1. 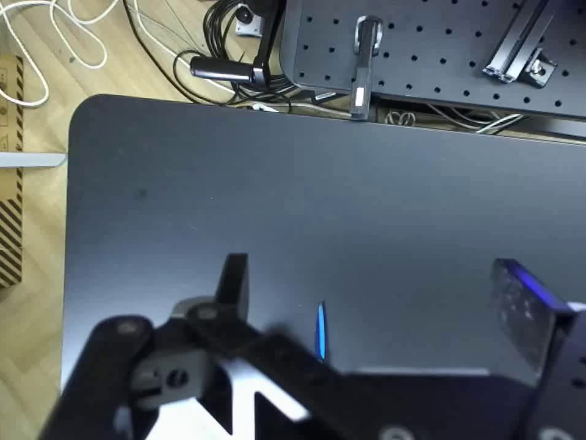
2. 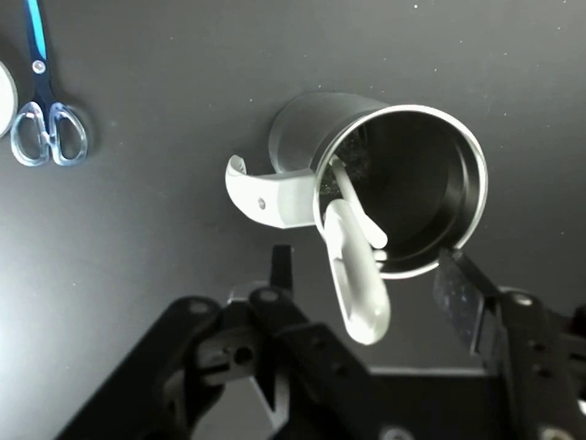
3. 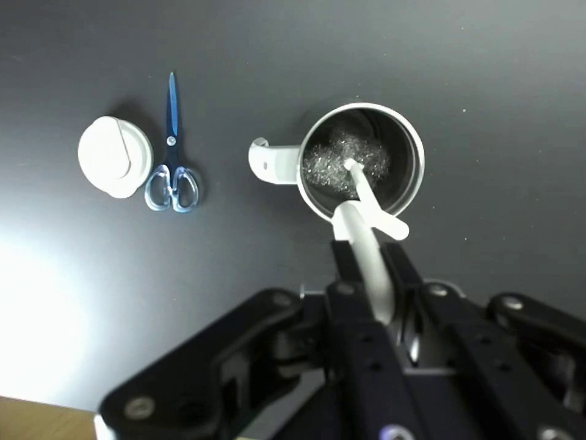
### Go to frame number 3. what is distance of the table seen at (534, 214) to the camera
53.6 centimetres.

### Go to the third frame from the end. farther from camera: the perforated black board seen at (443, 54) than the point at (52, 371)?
No.

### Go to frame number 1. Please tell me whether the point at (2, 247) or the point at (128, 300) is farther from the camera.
The point at (2, 247).

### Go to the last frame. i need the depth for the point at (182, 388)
8.7 centimetres.

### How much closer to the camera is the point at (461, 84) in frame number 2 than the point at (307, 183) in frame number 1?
10.1 centimetres.

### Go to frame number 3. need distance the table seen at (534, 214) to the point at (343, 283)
48.8 centimetres.

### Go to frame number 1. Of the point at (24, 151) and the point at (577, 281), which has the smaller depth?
The point at (577, 281).

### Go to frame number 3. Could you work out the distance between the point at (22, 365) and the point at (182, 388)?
65.8 centimetres.

